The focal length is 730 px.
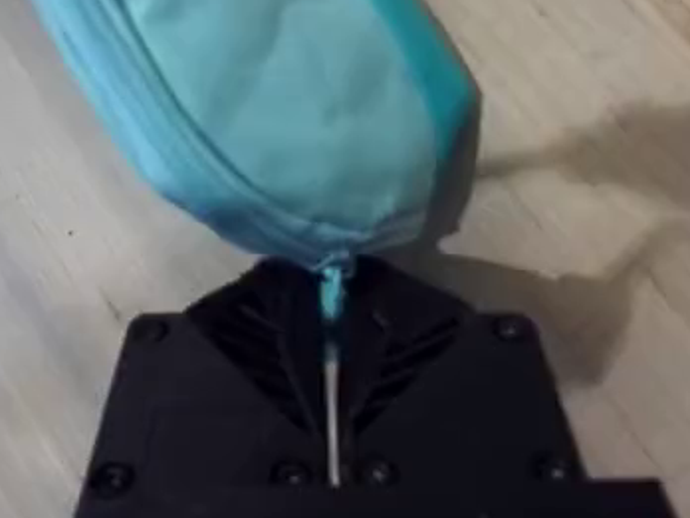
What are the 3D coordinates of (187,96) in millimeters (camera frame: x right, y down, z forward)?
(-34, -35, 154)

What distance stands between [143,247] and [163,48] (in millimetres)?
131

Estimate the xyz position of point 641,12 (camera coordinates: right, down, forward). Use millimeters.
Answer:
(81, -67, 197)

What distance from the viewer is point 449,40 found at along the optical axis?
213 mm

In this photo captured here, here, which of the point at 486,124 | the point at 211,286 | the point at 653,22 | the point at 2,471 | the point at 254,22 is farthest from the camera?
the point at 2,471

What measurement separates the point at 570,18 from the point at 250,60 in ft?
0.317

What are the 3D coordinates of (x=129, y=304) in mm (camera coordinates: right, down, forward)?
(-83, 17, 279)

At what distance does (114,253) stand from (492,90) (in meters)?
0.154

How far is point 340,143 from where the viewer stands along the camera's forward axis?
193mm

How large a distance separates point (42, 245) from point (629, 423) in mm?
224

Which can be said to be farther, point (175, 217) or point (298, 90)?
point (175, 217)

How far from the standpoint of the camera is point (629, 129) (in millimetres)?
204

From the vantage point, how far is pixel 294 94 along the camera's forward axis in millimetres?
169

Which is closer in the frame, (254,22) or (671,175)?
(254,22)

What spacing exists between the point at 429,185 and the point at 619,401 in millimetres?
85

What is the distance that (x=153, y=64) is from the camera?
152 millimetres

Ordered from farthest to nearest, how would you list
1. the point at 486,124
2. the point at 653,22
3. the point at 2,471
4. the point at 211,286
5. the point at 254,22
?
the point at 2,471 > the point at 211,286 > the point at 486,124 > the point at 653,22 > the point at 254,22

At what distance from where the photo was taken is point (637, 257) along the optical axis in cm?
20.9

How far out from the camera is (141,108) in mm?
151

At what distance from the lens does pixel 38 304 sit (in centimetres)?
29.6

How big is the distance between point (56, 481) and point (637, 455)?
0.230m

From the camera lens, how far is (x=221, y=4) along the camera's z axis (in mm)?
161

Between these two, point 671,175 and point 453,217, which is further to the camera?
point 453,217
